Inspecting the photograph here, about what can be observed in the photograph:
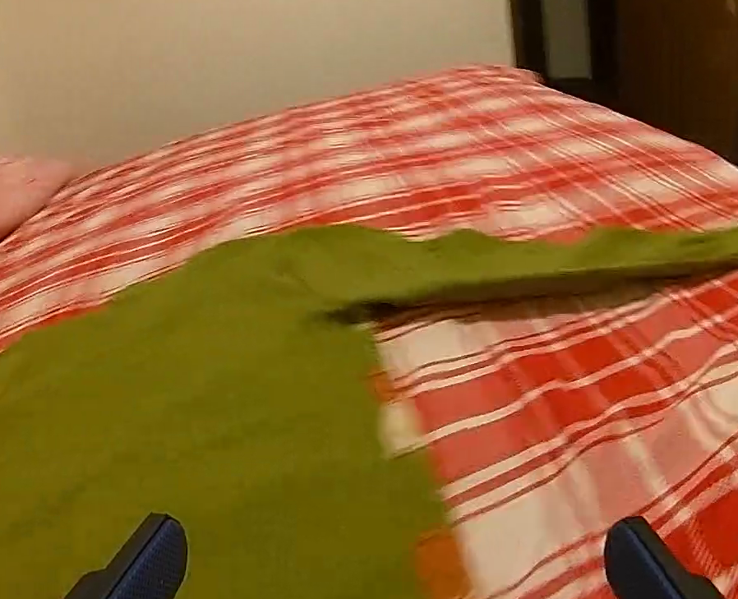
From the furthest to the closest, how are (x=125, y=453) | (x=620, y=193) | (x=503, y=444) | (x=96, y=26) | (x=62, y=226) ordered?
(x=96, y=26) → (x=62, y=226) → (x=620, y=193) → (x=125, y=453) → (x=503, y=444)

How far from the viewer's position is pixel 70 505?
0.267 metres

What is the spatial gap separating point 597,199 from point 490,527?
41.0cm

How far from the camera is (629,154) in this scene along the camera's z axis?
60.7cm

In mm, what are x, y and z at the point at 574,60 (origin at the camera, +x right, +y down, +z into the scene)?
(1576, -1959, 3474)

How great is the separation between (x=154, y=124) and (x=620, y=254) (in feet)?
6.761

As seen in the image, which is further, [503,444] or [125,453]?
[125,453]

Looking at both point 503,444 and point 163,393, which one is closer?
point 503,444

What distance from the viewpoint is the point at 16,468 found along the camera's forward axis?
0.999 feet

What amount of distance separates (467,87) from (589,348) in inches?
39.08

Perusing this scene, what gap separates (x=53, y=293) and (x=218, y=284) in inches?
11.73

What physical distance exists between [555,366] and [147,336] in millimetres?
344

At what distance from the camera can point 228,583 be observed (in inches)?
8.08

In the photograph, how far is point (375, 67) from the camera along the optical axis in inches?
81.68

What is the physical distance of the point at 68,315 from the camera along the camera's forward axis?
516 millimetres

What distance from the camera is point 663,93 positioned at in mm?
2132

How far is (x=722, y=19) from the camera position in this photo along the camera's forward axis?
155.8 cm

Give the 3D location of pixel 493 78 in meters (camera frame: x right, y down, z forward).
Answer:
(0.313, -0.586, 1.206)

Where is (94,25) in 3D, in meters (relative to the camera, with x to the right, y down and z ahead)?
(-1.131, -1.177, 1.653)

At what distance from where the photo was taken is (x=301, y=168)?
2.513ft

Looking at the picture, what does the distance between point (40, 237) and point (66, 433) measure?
0.715 metres

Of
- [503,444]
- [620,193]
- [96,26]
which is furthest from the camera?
[96,26]

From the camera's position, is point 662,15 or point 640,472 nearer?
point 640,472
